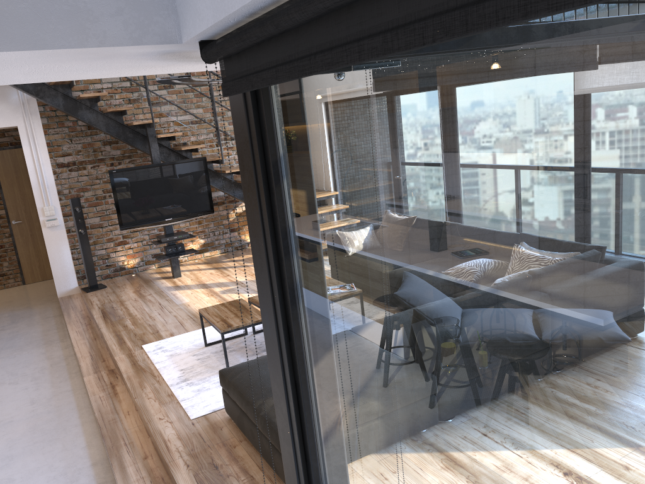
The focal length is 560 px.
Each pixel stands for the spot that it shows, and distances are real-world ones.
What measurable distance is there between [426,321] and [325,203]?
0.35m

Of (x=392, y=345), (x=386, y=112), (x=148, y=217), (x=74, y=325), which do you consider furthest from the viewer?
(x=148, y=217)

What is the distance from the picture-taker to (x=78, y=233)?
23.2 feet

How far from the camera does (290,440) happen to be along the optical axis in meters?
1.53

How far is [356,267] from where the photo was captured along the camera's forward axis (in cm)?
109

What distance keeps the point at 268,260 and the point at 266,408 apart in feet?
6.08

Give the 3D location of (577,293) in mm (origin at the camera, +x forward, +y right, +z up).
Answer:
(650, 297, -50)

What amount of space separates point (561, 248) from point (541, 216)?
45mm

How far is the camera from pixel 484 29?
0.56 metres

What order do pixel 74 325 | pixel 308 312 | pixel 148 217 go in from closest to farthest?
pixel 308 312 → pixel 74 325 → pixel 148 217

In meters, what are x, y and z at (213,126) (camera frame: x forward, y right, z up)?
(7.11, -1.39, 1.58)

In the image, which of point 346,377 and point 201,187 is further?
point 201,187

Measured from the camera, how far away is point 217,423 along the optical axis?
12.0ft

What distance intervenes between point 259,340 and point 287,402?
349 centimetres

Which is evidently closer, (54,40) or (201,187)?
(54,40)

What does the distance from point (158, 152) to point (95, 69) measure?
19.0ft

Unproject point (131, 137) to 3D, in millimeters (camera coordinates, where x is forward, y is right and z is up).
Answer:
(7158, -2450, 1446)

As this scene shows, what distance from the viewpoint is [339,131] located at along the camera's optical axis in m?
1.04

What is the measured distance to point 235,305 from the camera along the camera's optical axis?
15.8ft

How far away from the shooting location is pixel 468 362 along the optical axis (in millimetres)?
851

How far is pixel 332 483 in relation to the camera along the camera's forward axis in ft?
4.71

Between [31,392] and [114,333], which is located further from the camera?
[114,333]

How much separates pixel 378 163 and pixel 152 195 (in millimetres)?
6391
